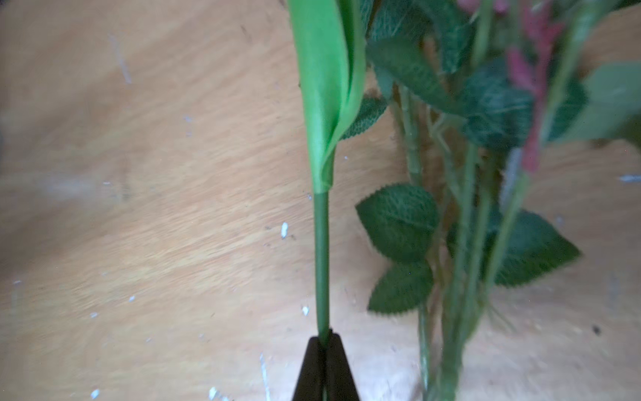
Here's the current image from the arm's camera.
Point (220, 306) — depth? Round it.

Approximately 6 in.

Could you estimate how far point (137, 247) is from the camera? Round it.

Approximately 8 in.

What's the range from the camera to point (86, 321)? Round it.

Approximately 8 in.

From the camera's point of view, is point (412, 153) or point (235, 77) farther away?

Point (235, 77).

